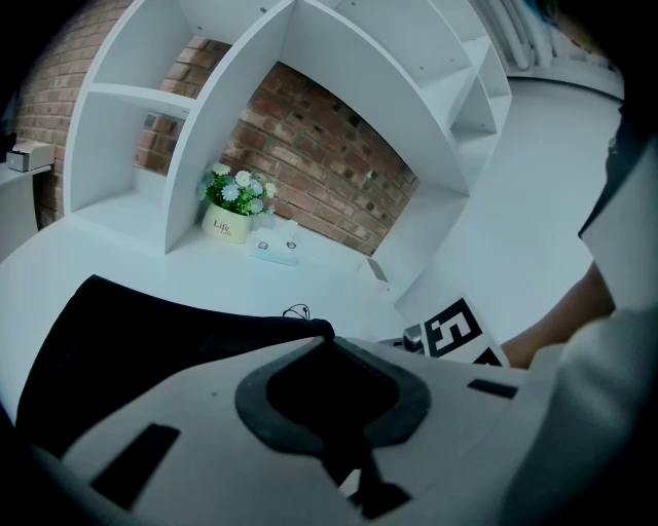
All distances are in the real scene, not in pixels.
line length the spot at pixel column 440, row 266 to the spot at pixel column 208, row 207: 29 inches
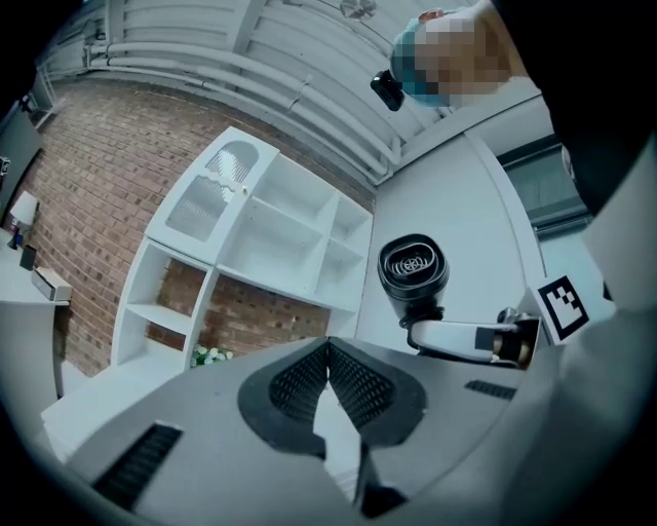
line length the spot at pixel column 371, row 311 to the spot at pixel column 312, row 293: 26 inches
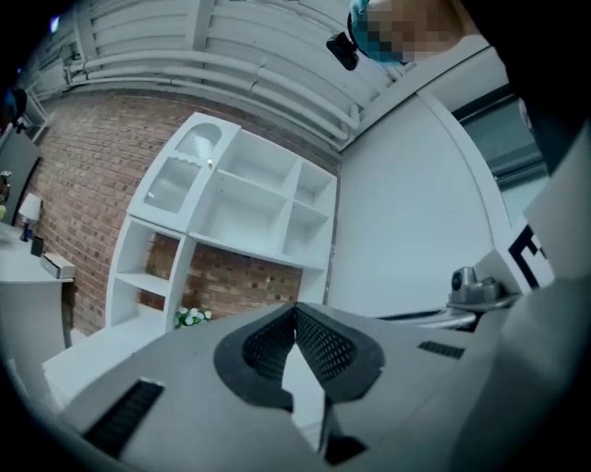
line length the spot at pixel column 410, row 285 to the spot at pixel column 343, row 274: 20 inches
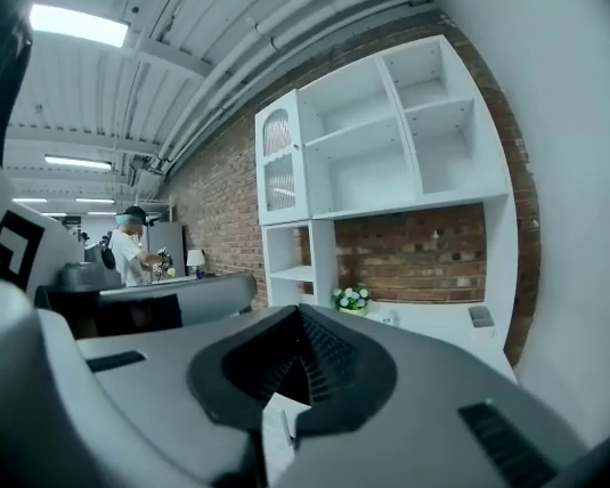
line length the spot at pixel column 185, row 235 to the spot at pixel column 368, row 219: 105 inches
